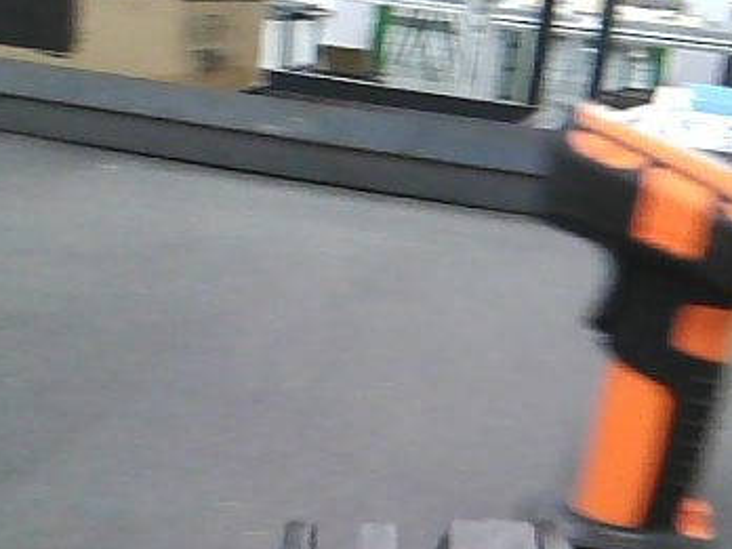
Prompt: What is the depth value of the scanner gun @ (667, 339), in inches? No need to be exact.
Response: about 14 in

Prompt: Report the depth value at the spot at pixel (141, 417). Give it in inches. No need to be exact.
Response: about 21 in

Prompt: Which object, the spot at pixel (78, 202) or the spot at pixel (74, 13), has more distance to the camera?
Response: the spot at pixel (74, 13)

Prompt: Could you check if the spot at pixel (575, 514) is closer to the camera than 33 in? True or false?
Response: true

